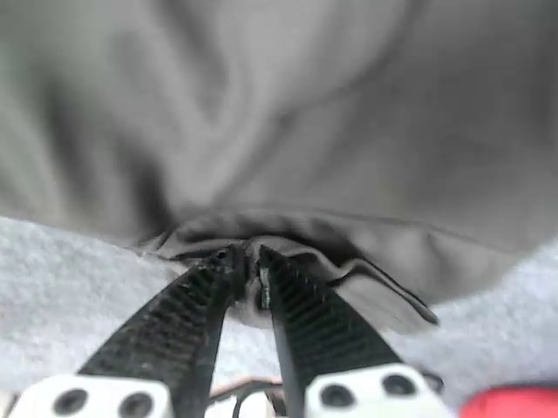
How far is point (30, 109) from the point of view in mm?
108

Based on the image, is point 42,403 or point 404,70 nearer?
point 42,403

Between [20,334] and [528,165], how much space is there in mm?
233

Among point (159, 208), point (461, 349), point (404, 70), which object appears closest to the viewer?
point (404, 70)

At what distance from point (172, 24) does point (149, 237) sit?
7.4 cm

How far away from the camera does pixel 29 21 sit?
0.094 meters

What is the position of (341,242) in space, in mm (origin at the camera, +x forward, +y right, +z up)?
(144, 25, -14)

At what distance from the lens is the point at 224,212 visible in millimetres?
136

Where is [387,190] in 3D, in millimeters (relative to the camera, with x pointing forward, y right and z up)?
(131, 37, 5)

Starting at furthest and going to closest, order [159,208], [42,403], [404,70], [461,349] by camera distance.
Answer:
1. [461,349]
2. [159,208]
3. [404,70]
4. [42,403]

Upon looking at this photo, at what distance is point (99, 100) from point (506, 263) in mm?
149

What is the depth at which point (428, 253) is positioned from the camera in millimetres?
147

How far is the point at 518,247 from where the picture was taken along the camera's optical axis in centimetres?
14.3

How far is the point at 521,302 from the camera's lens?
0.181m

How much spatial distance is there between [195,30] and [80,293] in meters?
0.129

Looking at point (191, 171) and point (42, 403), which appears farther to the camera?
point (191, 171)

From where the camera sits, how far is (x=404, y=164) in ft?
0.410

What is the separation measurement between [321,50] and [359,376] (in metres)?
0.076

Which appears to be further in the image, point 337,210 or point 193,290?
point 337,210

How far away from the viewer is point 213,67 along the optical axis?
0.105 m

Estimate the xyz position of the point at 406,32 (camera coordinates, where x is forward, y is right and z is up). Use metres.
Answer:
(0.098, 0.033, 0.042)

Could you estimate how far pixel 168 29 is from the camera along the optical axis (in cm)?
9.8
